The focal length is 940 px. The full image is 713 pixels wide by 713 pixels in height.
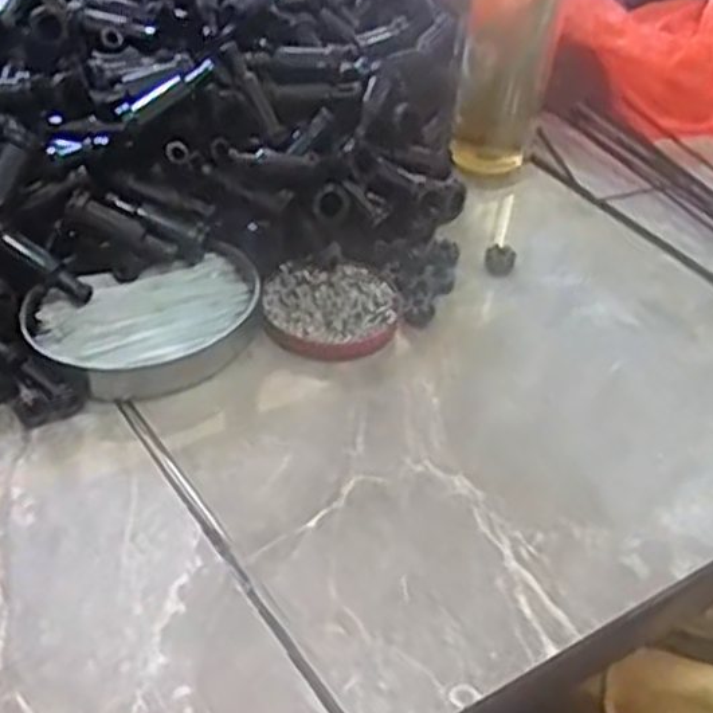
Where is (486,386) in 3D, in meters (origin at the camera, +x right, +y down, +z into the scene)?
(0.072, 0.017, 0.533)

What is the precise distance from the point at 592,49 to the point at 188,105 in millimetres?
321

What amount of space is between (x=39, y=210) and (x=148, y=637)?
273 millimetres

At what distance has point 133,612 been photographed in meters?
0.401

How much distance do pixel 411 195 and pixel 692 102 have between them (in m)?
0.248

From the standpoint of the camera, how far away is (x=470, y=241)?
2.078 feet

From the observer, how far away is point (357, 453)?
0.485m

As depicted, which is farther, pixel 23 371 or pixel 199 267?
pixel 199 267

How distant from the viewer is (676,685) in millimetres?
537

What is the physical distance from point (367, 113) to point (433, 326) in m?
0.168

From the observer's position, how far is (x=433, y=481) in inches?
18.79

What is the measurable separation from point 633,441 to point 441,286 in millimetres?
150

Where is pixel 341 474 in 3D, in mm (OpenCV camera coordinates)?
(-7, 60, 474)

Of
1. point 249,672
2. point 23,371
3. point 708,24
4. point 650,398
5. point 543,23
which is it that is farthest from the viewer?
point 708,24

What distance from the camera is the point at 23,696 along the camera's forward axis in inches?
14.43

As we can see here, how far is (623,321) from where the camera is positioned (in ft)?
1.929

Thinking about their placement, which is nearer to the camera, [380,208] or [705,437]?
[705,437]

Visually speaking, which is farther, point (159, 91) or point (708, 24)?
point (708, 24)

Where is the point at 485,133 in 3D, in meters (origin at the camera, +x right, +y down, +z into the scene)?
(0.088, -0.154, 0.686)

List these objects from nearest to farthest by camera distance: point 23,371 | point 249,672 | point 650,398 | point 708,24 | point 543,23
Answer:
point 249,672, point 23,371, point 650,398, point 543,23, point 708,24

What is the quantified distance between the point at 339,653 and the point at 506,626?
0.250 feet

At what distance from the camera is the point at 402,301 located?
22.51 inches

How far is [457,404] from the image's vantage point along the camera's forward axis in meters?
0.521
